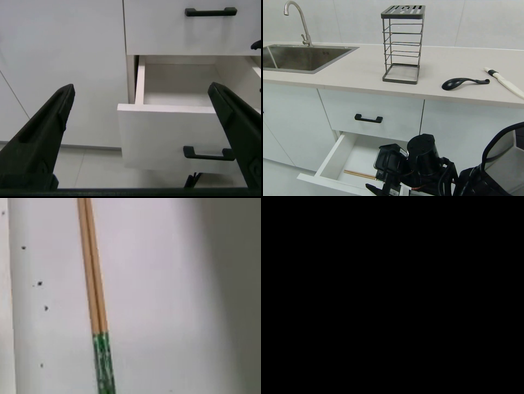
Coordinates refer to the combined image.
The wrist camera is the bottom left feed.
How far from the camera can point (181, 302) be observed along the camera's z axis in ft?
1.253

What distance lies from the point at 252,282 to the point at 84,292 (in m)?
0.173

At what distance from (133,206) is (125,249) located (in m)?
0.050

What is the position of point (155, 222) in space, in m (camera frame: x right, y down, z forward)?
(0.024, -0.073, 0.401)

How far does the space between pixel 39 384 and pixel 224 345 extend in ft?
0.552

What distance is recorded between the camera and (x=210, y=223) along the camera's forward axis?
1.386ft

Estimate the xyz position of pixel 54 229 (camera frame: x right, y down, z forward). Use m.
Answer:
(-0.070, -0.060, 0.363)

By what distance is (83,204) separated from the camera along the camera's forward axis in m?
0.378

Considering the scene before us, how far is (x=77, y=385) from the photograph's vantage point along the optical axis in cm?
32.7

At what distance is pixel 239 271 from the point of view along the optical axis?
414mm

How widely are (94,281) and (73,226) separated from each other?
57mm

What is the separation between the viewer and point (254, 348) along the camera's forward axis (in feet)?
1.282

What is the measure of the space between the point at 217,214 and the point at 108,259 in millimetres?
137

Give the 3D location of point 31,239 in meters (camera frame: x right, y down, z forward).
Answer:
(-0.088, -0.049, 0.354)

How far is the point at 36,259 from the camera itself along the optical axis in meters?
0.350

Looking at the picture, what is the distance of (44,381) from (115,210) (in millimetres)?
171

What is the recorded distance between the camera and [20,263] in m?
0.344

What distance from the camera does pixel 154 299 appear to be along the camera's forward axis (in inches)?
14.71
